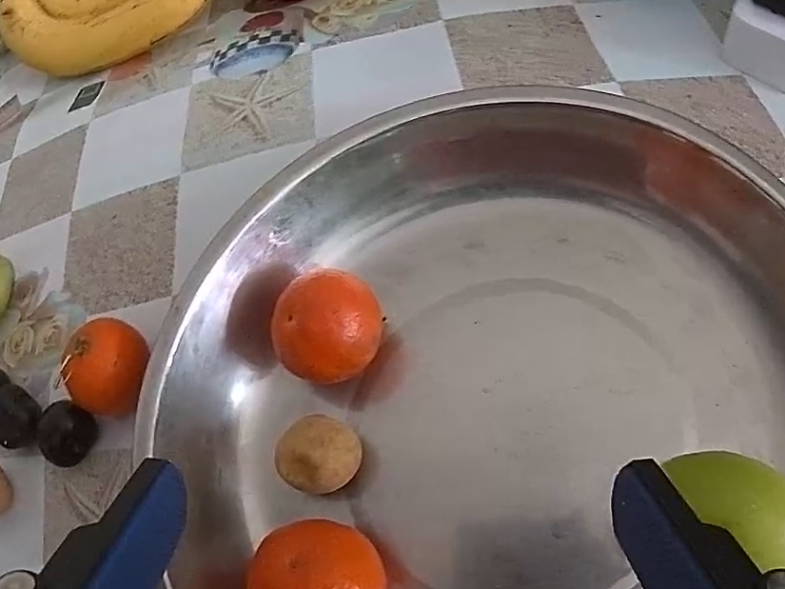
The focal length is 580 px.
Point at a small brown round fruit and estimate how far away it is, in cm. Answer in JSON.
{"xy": [321, 449], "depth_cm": 16.9}
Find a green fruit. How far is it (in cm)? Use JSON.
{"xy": [743, 496], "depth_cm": 12.5}
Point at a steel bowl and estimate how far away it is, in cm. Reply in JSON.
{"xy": [596, 285], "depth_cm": 19.4}
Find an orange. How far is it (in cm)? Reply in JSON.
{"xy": [315, 582], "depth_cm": 14.2}
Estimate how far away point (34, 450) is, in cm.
21.5
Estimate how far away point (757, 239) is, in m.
0.167
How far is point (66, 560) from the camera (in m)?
0.074
